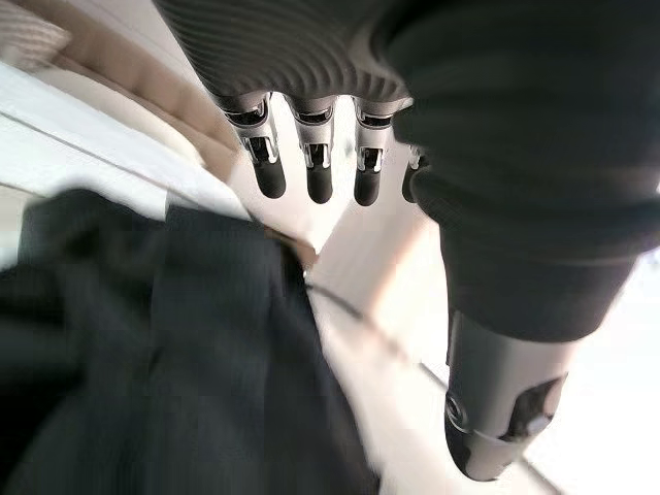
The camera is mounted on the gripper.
<question>From where the camera stands, is the point at x=474, y=23 or the point at x=471, y=475 closer? Answer in JSON.</question>
<answer>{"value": "point at x=474, y=23"}</answer>
<question>If I drew a straight line from the point at x=306, y=95 to the point at x=474, y=23, how long would it be, in centimetres? Roughly is fine. Answer in JSON.</question>
<answer>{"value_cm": 5}</answer>
<question>How far back from the lens is the point at x=555, y=404, in centimetres? Roughly is fine. Answer in JSON.</question>
<answer>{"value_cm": 8}</answer>
<question>which one is more distant the point at x=160, y=406 or the point at x=579, y=282
Answer in JSON.</question>
<answer>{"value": "point at x=160, y=406"}</answer>
<question>Please report the distance between the lens and the point at x=306, y=95. Measure in centimetres. Roughly is fine. Answer in JSON.</question>
<answer>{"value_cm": 9}</answer>
<question>Straight-line distance, the point at x=160, y=406 to the point at x=471, y=475, in centimetres? Roughly is fine. Answer in JSON.</question>
<answer>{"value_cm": 11}</answer>
<question>So how far away from us is the point at x=28, y=248 in this picture, in centimetres? Roughly is fine. Answer in JSON.</question>
<answer>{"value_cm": 17}</answer>
